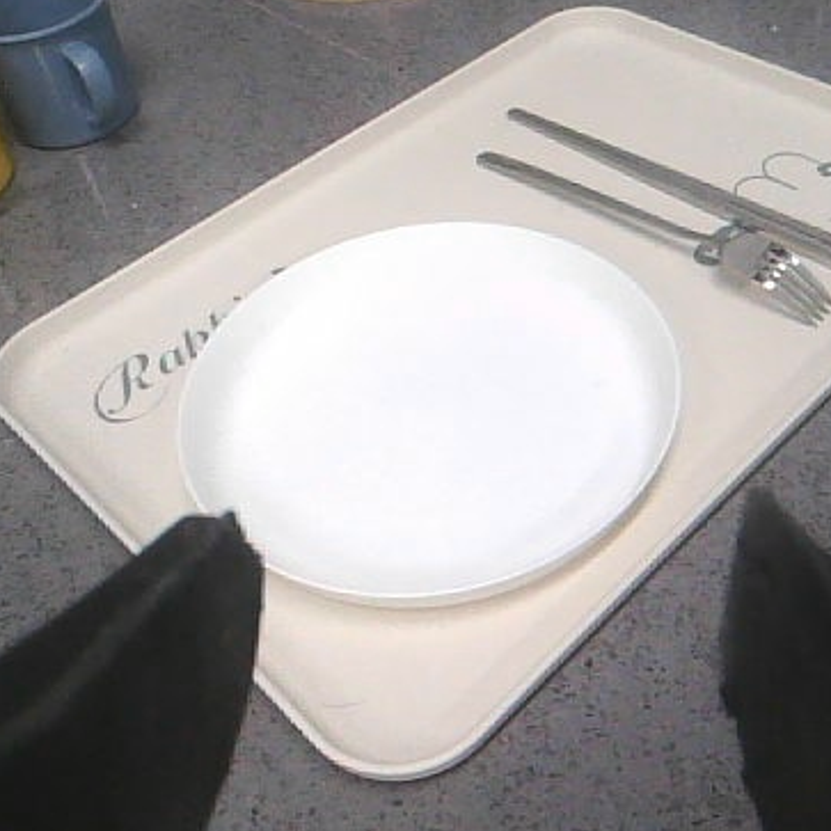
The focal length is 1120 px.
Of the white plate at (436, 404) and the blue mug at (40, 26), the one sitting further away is the blue mug.
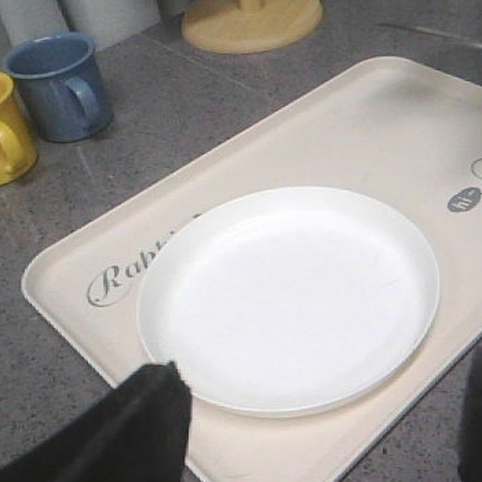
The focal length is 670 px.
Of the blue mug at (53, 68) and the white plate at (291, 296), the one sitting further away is the blue mug.
